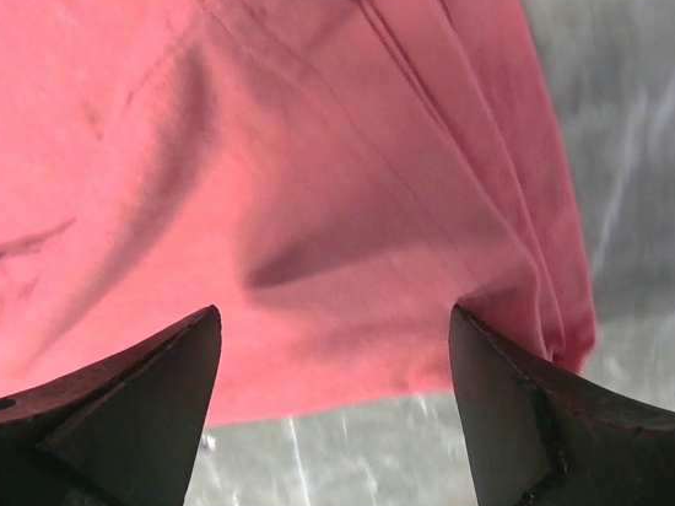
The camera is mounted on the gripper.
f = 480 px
Compared with the surface at <14, 127>, the surface at <257, 350> is farther from the lens by 32 mm.
Depth-wise, of the surface at <367, 76> and the surface at <73, 410>, the nearer is the surface at <73, 410>.
The distance between the lens and the surface at <249, 247> is 154 mm.
In the real scene, the surface at <249, 247> and the surface at <367, 76> are separated by 65 mm, point to point.
Measured point to point, the surface at <73, 410> and the surface at <257, 350> are 110 mm apart.
The camera is separated from the surface at <242, 57> by 120 mm.
